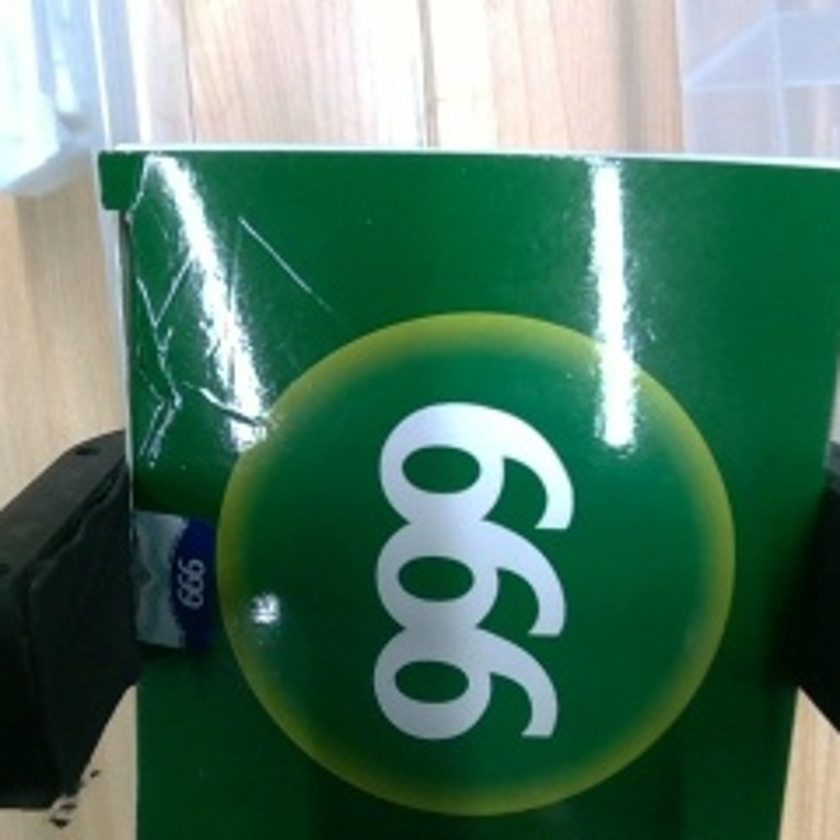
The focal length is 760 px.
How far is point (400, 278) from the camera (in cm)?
7.5
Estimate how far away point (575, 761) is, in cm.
8.2
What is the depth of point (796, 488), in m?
0.079
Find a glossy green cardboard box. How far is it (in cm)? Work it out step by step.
Location: (484, 355)
Edge pixels: (134, 495), (817, 495)
Apparent size = 817 - 134 = 683 px
Actual size ≈ 7.2 cm
Distance = focal length * actual size / apparent size = 760 * 7.2 / 683 = 8.0 cm
